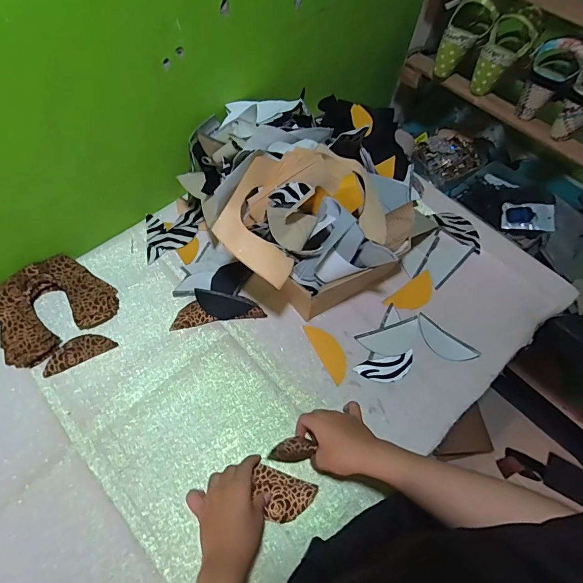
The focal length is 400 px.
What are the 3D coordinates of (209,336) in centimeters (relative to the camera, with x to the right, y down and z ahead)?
(-13.2, 7.1, 63.9)

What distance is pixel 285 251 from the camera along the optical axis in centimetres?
54.9

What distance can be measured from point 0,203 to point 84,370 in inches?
10.44

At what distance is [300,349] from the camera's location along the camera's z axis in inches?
25.44

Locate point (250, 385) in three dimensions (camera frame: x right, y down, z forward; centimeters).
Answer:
(-6.3, 14.1, 61.4)

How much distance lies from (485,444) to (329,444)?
963 mm

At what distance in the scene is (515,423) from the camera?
135.3 centimetres

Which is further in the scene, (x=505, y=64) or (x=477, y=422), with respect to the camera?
(x=477, y=422)

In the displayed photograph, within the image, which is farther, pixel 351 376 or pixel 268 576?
pixel 351 376

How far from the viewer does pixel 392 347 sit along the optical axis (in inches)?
25.81

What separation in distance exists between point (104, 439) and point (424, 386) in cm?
47.4

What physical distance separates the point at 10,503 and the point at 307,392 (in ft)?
1.36

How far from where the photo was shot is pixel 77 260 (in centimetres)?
66.2

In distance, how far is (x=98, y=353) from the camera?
60.5 cm

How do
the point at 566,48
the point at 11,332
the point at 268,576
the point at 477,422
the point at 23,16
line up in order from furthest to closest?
1. the point at 477,422
2. the point at 566,48
3. the point at 11,332
4. the point at 268,576
5. the point at 23,16

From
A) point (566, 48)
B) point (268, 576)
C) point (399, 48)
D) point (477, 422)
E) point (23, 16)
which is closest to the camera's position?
point (23, 16)

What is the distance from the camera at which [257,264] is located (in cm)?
53.3

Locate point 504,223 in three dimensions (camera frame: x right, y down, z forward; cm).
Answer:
(46.3, -15.0, 89.0)

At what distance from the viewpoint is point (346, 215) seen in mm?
555

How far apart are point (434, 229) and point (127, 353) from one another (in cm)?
59.0

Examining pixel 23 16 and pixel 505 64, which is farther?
pixel 505 64

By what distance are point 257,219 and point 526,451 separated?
124.0 cm

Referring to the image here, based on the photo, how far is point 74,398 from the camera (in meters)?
0.57
